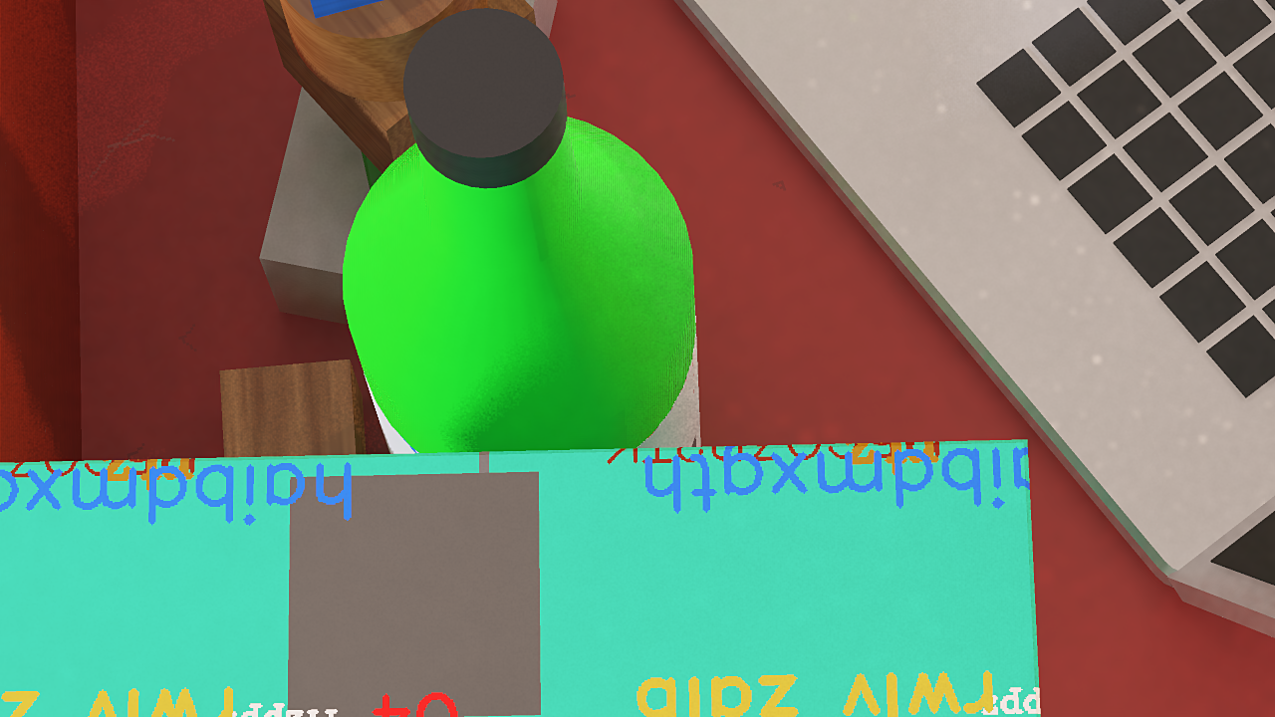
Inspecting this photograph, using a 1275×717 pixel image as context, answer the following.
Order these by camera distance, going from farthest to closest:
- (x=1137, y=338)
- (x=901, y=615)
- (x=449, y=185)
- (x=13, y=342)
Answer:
(x=1137, y=338), (x=13, y=342), (x=449, y=185), (x=901, y=615)

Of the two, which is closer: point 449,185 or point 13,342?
point 449,185

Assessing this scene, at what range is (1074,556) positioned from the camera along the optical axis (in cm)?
99.5

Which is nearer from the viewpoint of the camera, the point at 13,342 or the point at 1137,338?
the point at 13,342

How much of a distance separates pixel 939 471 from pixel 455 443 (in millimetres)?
167

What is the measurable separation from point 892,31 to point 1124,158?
71 millimetres

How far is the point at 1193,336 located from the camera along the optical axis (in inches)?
39.29

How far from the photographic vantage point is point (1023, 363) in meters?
1.00

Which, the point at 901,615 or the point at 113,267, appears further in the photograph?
the point at 113,267

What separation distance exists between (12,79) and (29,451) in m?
0.09

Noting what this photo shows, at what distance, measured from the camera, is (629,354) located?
80.7 centimetres

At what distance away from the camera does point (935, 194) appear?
3.321ft

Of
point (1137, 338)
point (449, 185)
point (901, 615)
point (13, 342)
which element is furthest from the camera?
point (1137, 338)

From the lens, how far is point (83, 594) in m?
0.68

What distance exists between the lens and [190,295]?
1022 millimetres

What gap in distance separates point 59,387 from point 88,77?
0.10 m

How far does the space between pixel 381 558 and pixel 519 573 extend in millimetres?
25

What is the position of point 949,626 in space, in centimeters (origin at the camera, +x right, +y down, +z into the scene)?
(5.5, 4.7, 67.6)

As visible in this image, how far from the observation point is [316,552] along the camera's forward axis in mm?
683

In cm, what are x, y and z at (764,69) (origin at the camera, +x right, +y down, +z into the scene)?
(3.4, -7.7, 102.4)

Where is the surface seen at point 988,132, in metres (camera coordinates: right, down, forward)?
(0.093, -0.060, 1.017)

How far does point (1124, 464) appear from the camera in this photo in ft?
3.25

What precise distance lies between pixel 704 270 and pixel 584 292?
23.7 cm
